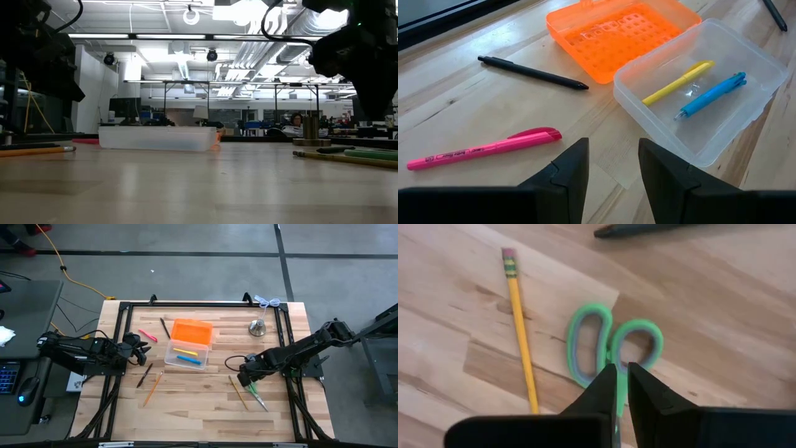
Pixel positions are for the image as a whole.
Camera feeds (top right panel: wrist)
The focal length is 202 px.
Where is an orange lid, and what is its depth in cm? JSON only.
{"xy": [623, 37], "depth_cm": 30.9}
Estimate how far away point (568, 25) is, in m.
0.302
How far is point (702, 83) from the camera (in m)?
0.282
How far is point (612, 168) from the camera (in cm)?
20.4
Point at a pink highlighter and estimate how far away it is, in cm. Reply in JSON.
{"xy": [485, 149], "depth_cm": 19.0}
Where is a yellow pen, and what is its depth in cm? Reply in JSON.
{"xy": [679, 84], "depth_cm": 26.6}
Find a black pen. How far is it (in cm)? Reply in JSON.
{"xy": [532, 72], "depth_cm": 24.9}
